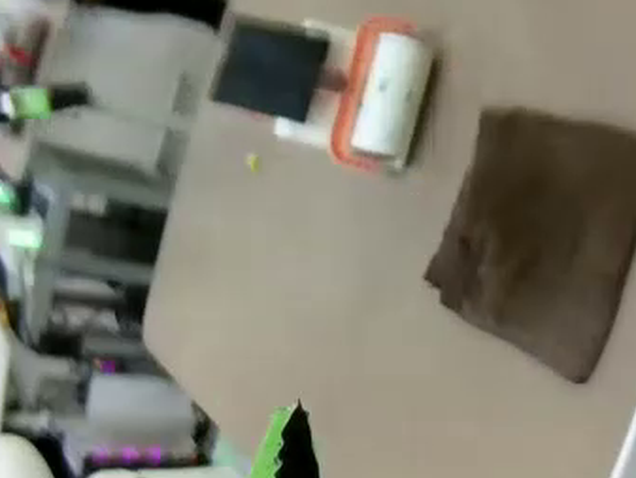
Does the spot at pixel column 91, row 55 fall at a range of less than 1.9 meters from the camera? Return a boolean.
False
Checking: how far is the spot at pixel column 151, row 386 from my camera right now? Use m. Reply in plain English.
Roughly 2.257 meters from the viewpoint.
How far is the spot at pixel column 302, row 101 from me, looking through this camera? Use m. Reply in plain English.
Around 0.554 meters.
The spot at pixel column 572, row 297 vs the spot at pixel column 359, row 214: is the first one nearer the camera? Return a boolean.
True
